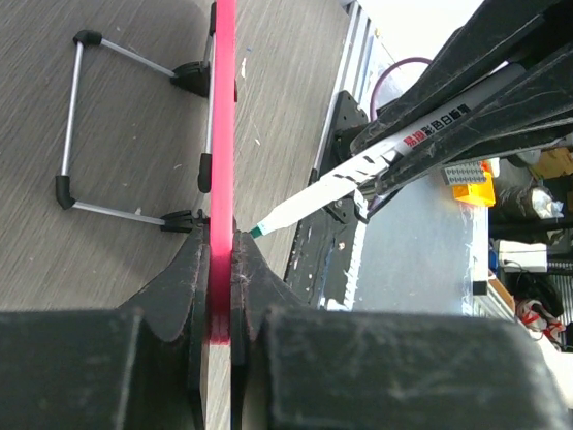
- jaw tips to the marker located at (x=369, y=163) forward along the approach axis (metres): 0.026
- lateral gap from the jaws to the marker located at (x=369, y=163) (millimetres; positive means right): +54
